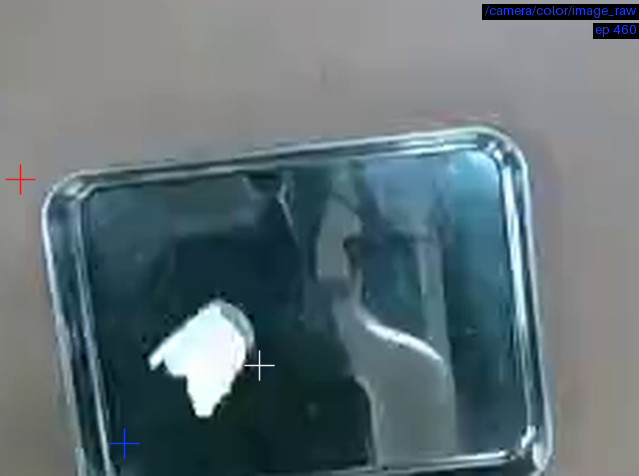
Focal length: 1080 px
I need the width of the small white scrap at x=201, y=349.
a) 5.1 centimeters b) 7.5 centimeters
a)
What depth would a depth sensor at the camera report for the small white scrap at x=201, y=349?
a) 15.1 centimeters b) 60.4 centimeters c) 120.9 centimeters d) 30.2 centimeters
b)
